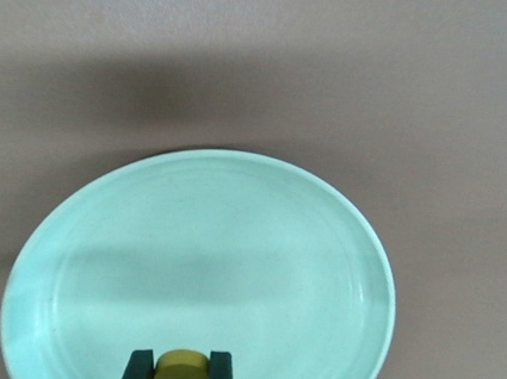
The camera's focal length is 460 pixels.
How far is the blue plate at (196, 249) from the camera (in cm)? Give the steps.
Actual size: about 19.0 cm
Edges: (6, 287), (393, 287)
Size in the image = 393 - 6 = 387 px
Depth = focal length * actual size / size in the image = 460 * 19.0 / 387 = 22.6 cm
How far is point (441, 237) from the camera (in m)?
0.256
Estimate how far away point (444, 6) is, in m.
0.212
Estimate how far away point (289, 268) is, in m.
0.250
